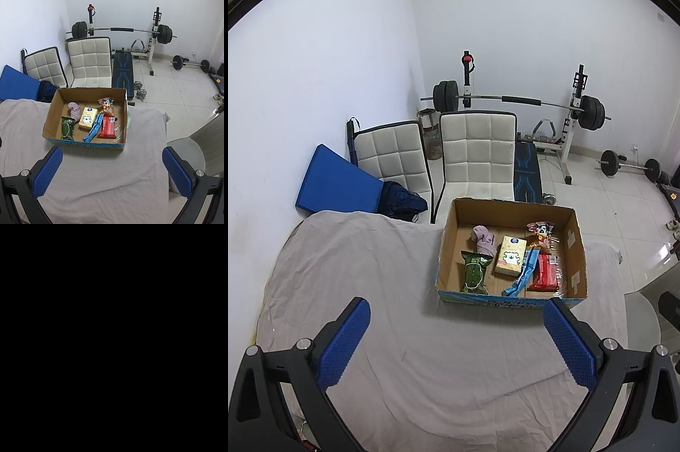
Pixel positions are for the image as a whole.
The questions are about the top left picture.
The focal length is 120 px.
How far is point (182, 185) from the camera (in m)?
0.067
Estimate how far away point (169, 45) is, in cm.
188.6
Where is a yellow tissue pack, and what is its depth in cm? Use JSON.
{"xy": [88, 118], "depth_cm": 53.2}
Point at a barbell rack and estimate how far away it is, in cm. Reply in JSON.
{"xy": [122, 29], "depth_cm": 147.8}
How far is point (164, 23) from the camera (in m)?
1.517
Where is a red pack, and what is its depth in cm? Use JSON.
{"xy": [108, 129], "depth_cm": 51.1}
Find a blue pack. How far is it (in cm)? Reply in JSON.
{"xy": [94, 129], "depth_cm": 51.9}
